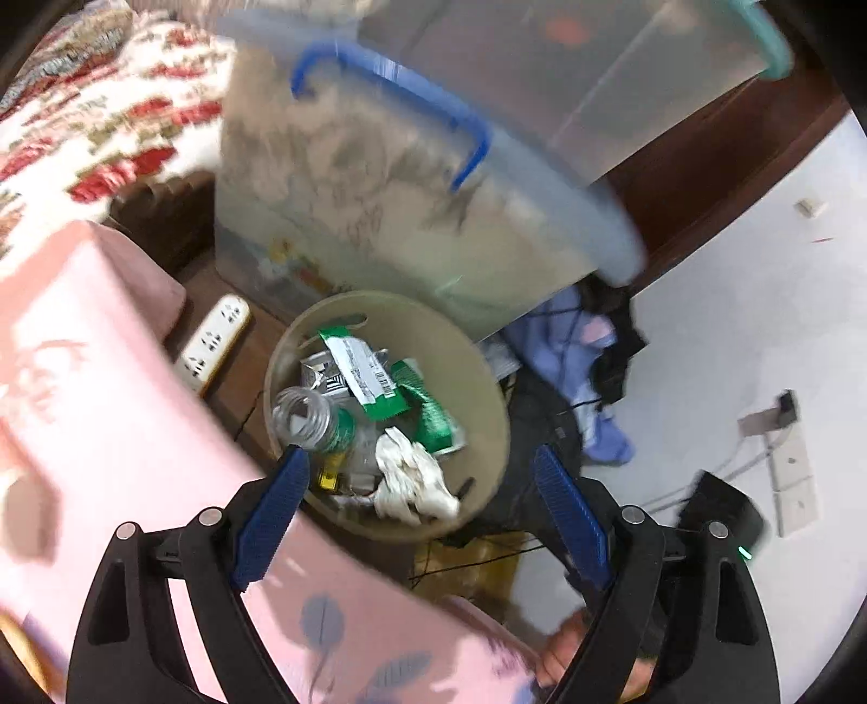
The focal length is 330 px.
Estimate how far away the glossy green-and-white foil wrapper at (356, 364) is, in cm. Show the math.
True size ≈ 9.2 cm
Edge pixels: (332, 328), (392, 416)
Size in pixels = √((392 - 332)² + (416 - 328)²) = 107 px
Depth = focal length × true size / size in pixels = 330 × 9.2 / 107 = 28.4 cm
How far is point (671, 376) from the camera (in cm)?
67.8
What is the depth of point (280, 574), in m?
0.147
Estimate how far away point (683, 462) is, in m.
0.534
